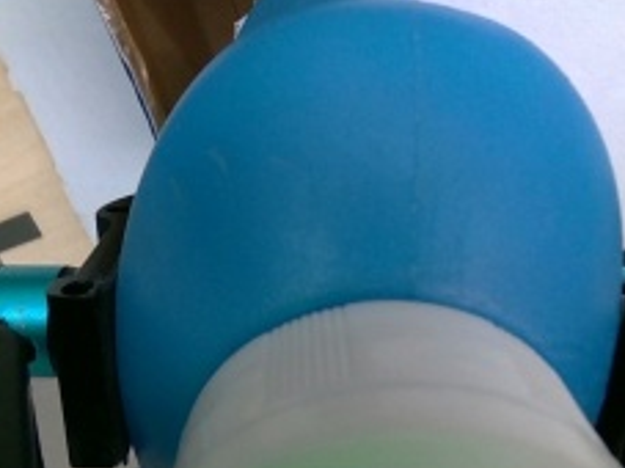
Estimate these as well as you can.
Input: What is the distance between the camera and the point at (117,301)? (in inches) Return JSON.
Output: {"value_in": 3.2}
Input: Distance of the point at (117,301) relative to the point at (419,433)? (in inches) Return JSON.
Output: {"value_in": 2.0}
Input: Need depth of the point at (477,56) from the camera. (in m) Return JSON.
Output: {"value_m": 0.074}
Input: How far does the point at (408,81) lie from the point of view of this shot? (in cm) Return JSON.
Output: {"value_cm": 7.1}
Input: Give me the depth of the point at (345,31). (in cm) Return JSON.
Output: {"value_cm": 7.2}
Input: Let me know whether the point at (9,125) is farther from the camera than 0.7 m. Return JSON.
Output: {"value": false}
